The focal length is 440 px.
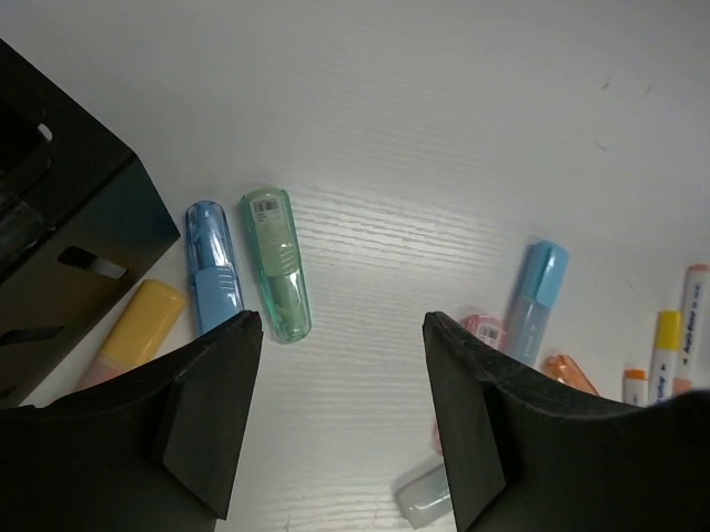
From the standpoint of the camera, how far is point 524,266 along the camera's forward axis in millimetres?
289

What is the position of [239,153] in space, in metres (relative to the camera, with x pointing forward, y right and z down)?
(0.241, -0.066, -0.066)

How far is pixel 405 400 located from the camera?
257 mm

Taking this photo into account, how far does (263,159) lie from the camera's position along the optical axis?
0.244m

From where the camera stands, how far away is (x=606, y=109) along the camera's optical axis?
32.5 centimetres

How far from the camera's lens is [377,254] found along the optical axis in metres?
0.260

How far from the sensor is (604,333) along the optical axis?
12.00 inches

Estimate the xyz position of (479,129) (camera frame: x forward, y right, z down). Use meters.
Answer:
(0.289, 0.081, -0.096)

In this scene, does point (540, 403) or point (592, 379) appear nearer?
point (540, 403)

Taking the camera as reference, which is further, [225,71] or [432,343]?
[225,71]

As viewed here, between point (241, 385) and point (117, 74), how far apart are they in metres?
0.194

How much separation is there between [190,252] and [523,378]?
0.186 meters

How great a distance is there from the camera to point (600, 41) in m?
0.329

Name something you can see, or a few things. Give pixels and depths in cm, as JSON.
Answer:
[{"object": "yellow-pink marker", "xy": [139, 334], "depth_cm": 20.4}, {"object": "green marker", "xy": [277, 261], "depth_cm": 23.4}, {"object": "blue marker", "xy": [212, 266], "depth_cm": 22.2}]

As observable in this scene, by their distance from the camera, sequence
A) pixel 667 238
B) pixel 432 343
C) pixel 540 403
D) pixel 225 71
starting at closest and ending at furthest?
pixel 540 403 < pixel 432 343 < pixel 225 71 < pixel 667 238

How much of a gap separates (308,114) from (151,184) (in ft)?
0.462

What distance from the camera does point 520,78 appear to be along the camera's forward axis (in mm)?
303

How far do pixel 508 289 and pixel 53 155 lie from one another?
0.830 ft
